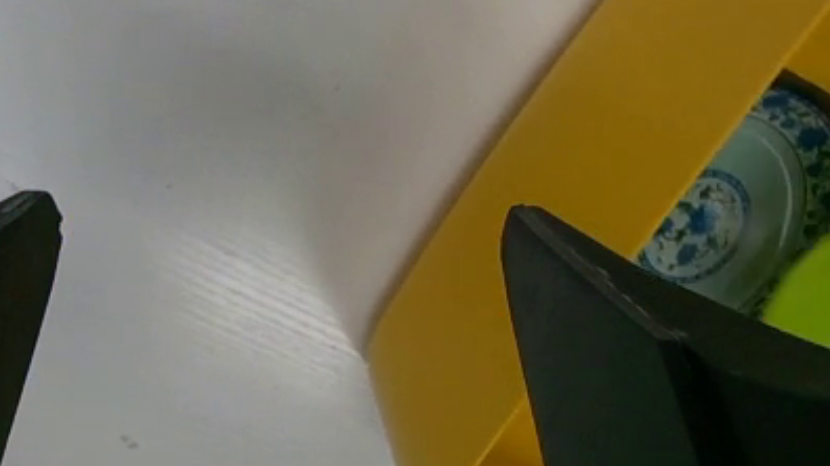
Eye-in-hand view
Operator: Camera view: the bin at pixel column 625, row 116 left or right of the gripper?
Robot: Right
Operator: Quick check: fingertips to the bin at pixel column 625, row 116, along the approach axis, how far? (Unit: centimetres) No need to be exact. Write numbers in words.
Robot: Ten centimetres
